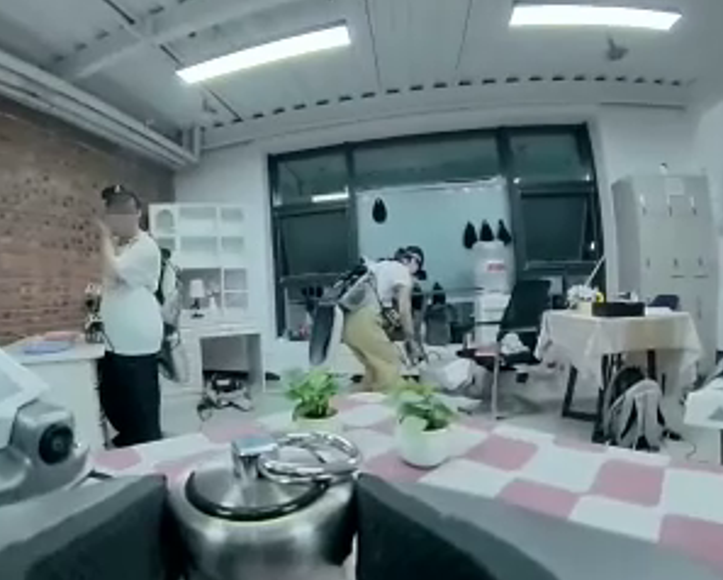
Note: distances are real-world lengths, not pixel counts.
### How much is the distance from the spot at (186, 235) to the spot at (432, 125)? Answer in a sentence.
The Euclidean distance from the spot at (186, 235) to the spot at (432, 125) measures 8.8 ft.

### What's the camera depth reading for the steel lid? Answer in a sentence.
The z-distance from the camera to the steel lid is 0.2 ft.

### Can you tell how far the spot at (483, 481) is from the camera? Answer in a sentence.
The camera sees the spot at (483, 481) at a depth of 1.1 ft.

